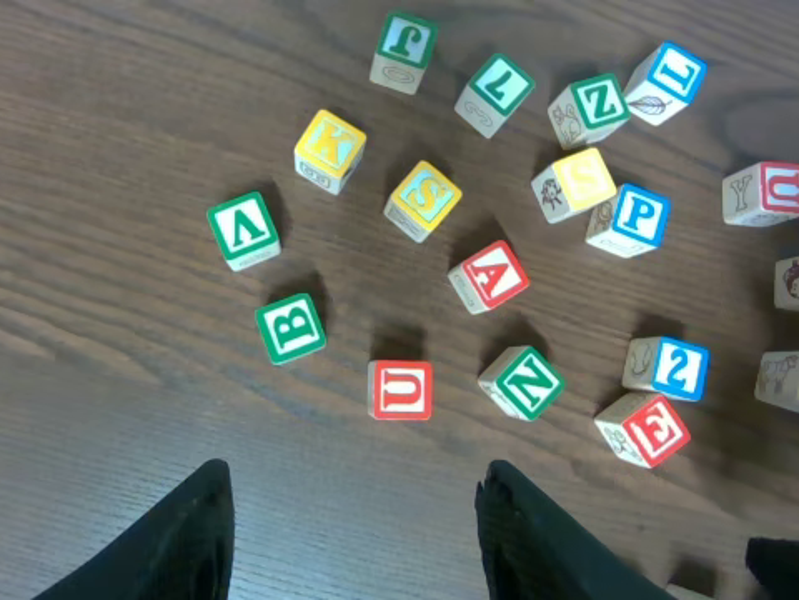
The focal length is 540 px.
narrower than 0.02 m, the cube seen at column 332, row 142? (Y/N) N
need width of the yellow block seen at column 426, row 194 approx. 0.029 m
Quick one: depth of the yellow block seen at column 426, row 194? approx. 0.295 m
